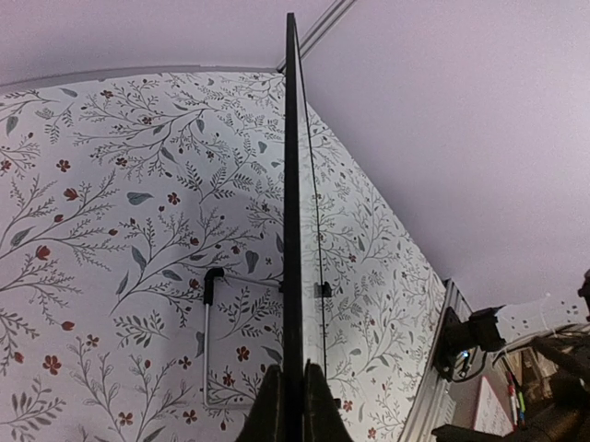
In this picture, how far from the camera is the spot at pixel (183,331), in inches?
Approximately 11.4 in
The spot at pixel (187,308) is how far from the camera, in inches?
Approximately 12.1 in
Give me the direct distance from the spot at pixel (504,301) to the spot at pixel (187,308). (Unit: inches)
Approximately 31.1 in
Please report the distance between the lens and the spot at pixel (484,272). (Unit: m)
Approximately 0.700 m
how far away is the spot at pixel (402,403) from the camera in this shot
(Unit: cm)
Approximately 42.1 cm
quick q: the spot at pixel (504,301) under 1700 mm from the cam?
Yes
